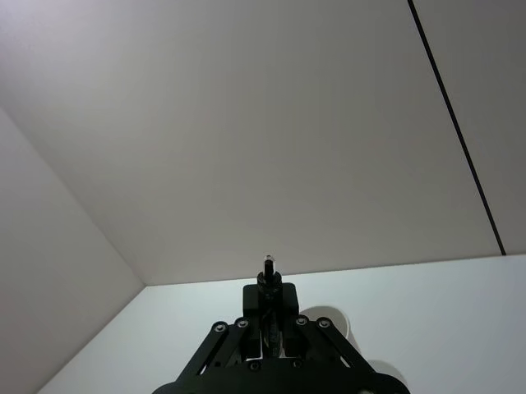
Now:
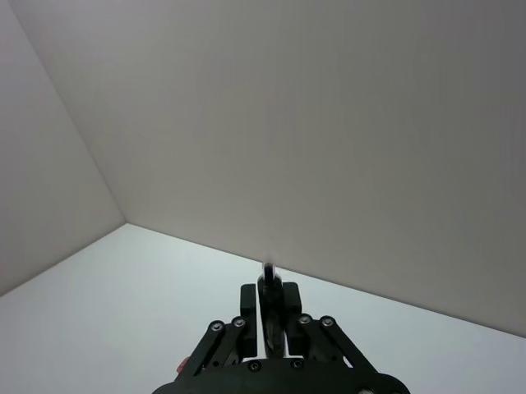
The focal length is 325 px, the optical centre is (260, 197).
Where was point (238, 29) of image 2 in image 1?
[220, 111]
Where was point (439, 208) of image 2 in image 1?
[383, 190]
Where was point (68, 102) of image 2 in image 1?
[80, 195]
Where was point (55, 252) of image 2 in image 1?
[92, 328]
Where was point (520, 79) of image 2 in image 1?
[395, 104]
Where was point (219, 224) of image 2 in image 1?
[233, 258]
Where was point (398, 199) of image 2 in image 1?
[357, 193]
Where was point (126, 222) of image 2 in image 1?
[146, 286]
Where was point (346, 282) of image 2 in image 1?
[343, 269]
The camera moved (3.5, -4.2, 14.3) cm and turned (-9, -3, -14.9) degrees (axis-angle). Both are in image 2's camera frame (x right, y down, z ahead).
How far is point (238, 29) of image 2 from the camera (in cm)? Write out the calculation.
In image 1: (220, 111)
Lens distortion: small
Without the rotation = (220, 111) rotated by (9, 3, 14.9) degrees = (267, 49)
Disparity in x = 267 - 238 = 29 px
Pixels from centre = 267 - 260 = 7 px
Depth = (focal length * move right - pixels from centre * move ahead) / disparity = (325 * 3.5 - 7 * 14.3) / 29 = (1137.5 - 100.1) / 29 = 1037.4 / 29 = 35.8 cm
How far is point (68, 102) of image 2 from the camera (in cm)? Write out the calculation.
In image 1: (80, 195)
Lens distortion: small
Without the rotation = (80, 195) rotated by (9, 3, 14.9) degrees = (111, 100)
Disparity in x = 111 - 68 = 43 px
Pixels from centre = 111 - 260 = -149 px
Depth = (focal length * move right - pixels from centre * move ahead) / disparity = (325 * 3.5 - (-149) * 14.3) / 43 = (1137.5 - (-2130.7)) / 43 = 3268.2 / 43 = 76.0 cm
